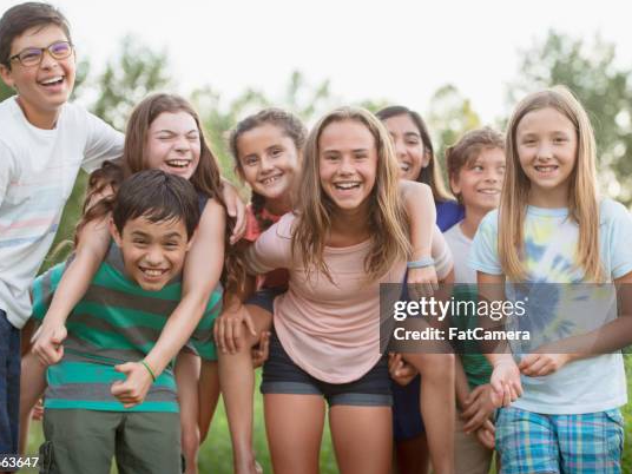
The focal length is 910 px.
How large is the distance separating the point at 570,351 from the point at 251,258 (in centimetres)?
134

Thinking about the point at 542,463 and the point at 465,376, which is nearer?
the point at 542,463

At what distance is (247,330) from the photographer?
3.82 meters

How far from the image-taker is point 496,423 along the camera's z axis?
11.5 feet

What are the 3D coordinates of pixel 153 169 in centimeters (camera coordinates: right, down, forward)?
(-64, -27, 360)

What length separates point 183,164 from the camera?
3.73 m

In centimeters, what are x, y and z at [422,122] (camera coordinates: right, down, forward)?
(53, -57, 452)

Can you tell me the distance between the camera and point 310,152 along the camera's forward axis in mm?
3760

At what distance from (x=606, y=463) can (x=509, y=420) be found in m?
0.38

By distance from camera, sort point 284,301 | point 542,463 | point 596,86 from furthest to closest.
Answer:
point 596,86 > point 284,301 > point 542,463

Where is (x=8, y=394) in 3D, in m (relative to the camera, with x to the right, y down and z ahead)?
(-1.20, 0.62, 3.54)

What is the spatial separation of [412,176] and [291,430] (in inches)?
55.6

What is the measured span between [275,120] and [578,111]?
135 centimetres

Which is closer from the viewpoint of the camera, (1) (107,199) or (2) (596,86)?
(1) (107,199)

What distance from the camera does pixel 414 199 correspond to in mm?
3759

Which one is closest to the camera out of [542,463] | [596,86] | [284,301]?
[542,463]

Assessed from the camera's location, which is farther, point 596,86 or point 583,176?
point 596,86

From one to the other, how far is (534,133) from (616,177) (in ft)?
67.5

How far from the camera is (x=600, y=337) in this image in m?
3.38

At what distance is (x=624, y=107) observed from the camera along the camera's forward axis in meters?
23.4

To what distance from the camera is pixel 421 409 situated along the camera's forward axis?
3777mm

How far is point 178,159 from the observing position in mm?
3722

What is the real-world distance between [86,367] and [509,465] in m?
1.63
